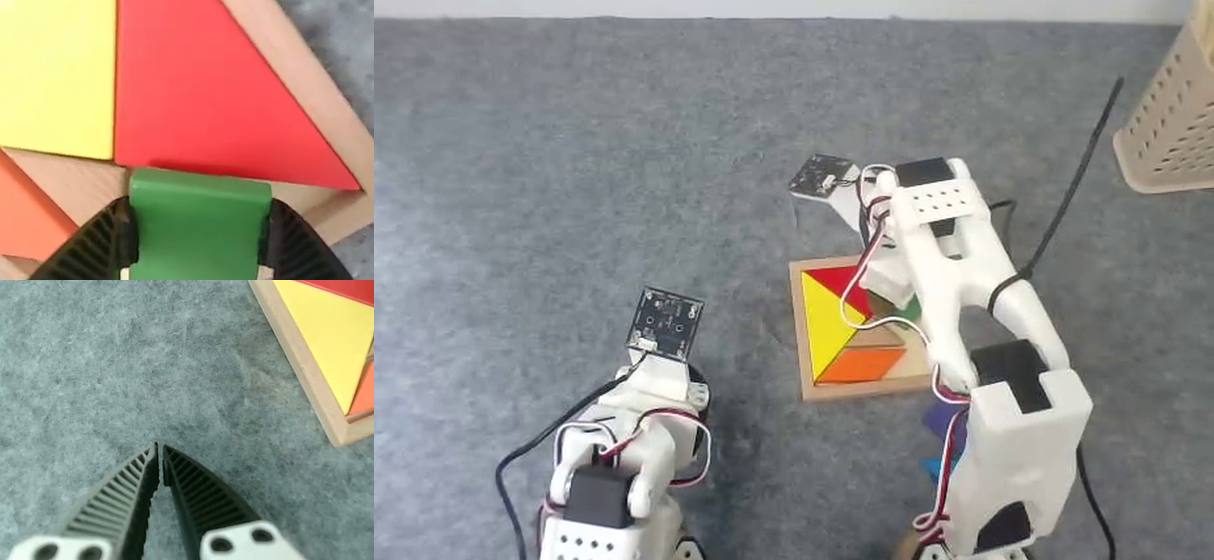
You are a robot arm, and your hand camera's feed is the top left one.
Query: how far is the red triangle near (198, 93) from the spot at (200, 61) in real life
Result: roughly 0.3 in
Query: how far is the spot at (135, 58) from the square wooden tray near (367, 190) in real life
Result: roughly 3.0 in
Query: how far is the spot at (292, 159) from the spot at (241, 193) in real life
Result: roughly 0.9 in
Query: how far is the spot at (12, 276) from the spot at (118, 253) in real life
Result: roughly 2.7 in
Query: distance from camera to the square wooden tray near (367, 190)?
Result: roughly 5.3 in
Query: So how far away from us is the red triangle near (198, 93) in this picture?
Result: roughly 4.8 in
